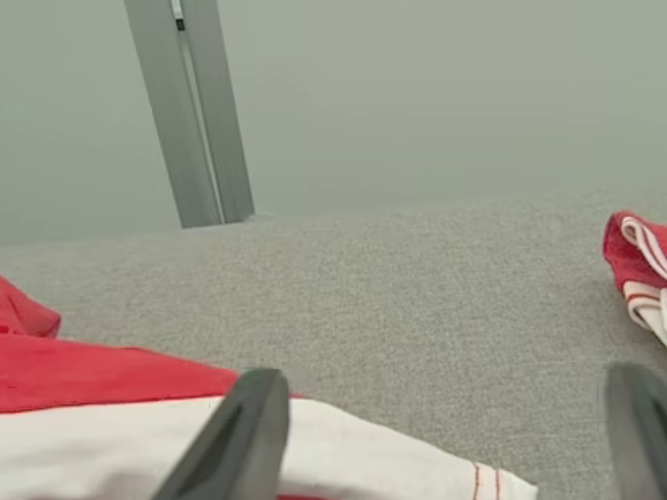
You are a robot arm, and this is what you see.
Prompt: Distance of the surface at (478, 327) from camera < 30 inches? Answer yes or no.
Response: Yes.

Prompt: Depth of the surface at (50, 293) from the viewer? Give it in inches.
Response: ~15.7 inches.

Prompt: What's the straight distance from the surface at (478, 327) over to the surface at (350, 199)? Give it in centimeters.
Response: ~42.9 centimeters.

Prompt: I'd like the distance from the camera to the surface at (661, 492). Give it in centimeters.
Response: ~8.0 centimeters.

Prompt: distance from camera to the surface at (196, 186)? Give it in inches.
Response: ~29.5 inches.

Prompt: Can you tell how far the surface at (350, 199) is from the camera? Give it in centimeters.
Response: ~75.1 centimeters.

